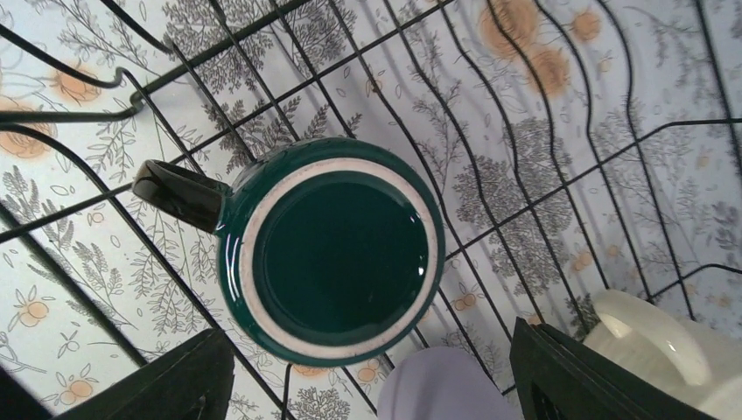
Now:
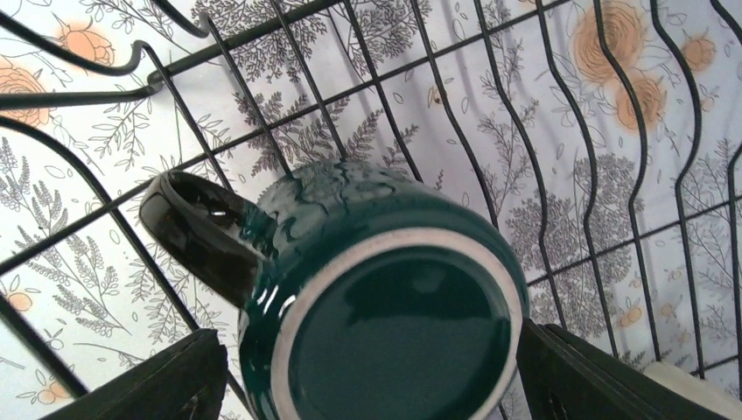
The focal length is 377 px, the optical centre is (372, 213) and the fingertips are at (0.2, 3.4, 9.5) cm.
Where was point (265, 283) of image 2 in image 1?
[226, 216]
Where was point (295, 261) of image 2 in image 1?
[244, 197]
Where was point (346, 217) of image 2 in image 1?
[284, 157]
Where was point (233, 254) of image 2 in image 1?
[205, 205]
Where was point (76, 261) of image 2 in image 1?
[84, 267]
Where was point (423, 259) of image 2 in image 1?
[343, 182]
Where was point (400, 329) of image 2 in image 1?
[336, 238]
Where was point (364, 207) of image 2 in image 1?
[298, 149]
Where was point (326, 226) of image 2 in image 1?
[269, 165]
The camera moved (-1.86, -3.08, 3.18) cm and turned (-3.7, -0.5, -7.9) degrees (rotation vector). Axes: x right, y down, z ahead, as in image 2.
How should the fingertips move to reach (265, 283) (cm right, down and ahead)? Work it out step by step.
In image 1: (226, 216)
Lens distortion: small
With the camera's turn undone = (226, 216) rotated by (3.7, 0.5, 7.9) degrees = (232, 172)
Shift in y = 172 − 283 = -111 px
Pixels from centre = 172 − 213 = -41 px
Depth = (focal length × move down − pixels from centre × move ahead) ÷ shift = (377 × (-3.08) − (-41) × 3.18) ÷ (-111) = (-1161.16 − (-130.38)) ÷ (-111) = -1030.78 ÷ (-111) = 9.3 cm
Right of the camera = (x − centre x) × depth ÷ focal length = (265 − 372) × 9.3 ÷ 377 = -2.6 cm
Down from the camera = (y − centre y) × depth ÷ focal length = (283 − 213) × 9.3 ÷ 377 = 1.7 cm
From the fingertips = (right, down, depth) − fingertips = (-2.6, 1.7, 9.3) − (0.2, 3.4, 9.5) = (-2.8, -1.7, -0.2) cm
Between the fingers? maybe
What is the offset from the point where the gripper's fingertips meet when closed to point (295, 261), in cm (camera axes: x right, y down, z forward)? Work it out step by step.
In image 1: (244, 197)
Lens distortion: small
With the camera's turn undone = (244, 197) rotated by (3.7, 0.5, 7.9) degrees = (252, 155)
Shift in y = 155 − 261 = -106 px
Pixels from centre = 155 − 213 = -58 px
Depth = (focal length × move down − pixels from centre × move ahead) ÷ shift = (377 × (-3.08) − (-58) × 3.18) ÷ (-106) = (-1161.16 − (-184.44)) ÷ (-106) = -976.72 ÷ (-106) = 9.2 cm
Right of the camera = (x − centre x) × depth ÷ focal length = (295 − 372) × 9.2 ÷ 377 = -1.9 cm
Down from the camera = (y − centre y) × depth ÷ focal length = (261 − 213) × 9.2 ÷ 377 = 1.2 cm
From the fingertips = (right, down, depth) − fingertips = (-1.9, 1.2, 9.2) − (0.2, 3.4, 9.5) = (-2.1, -2.2, -0.3) cm
Between the fingers? no
